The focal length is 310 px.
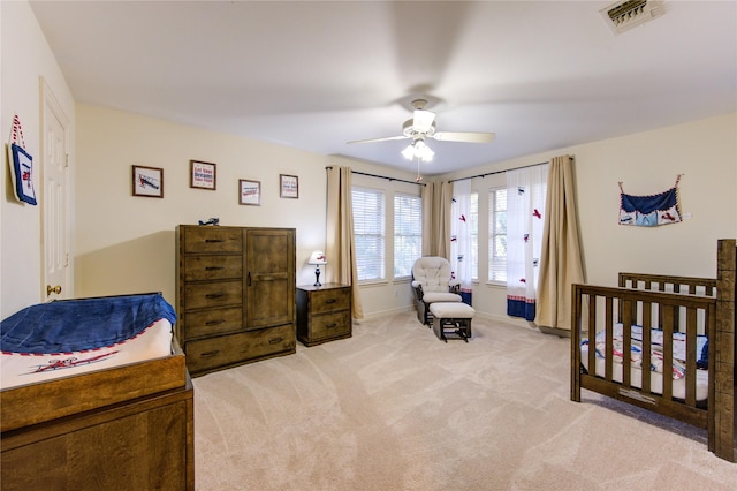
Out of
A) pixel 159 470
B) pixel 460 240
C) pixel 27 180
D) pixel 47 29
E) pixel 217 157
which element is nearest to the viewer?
pixel 159 470

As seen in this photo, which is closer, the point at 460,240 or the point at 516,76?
the point at 516,76

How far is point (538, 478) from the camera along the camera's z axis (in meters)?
1.59

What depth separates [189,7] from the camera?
157cm

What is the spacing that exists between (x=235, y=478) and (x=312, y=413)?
2.20 ft

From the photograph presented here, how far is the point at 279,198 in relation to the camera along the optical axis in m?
3.89

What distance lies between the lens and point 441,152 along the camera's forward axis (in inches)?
162

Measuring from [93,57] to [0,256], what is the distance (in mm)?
1520

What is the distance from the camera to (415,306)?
17.7ft

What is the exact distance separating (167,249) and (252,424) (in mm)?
2021

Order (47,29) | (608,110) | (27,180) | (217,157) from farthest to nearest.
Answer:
(217,157) → (608,110) → (47,29) → (27,180)

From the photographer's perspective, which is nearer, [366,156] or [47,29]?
[47,29]

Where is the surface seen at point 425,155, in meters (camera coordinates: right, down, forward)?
(0.51, -0.81, 2.76)

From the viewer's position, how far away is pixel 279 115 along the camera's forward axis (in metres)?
2.93

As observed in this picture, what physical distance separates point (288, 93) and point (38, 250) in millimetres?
1897

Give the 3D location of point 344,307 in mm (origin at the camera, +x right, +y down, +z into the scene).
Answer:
(-299, 781, 3877)

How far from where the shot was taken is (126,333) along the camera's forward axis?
4.08 ft

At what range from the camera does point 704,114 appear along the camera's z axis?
9.50ft

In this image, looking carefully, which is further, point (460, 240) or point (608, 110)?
point (460, 240)

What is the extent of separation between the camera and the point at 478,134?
262 cm

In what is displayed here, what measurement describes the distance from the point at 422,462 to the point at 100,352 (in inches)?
64.0

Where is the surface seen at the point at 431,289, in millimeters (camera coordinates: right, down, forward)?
(985, 696, 4797)

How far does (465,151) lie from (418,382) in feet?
9.62
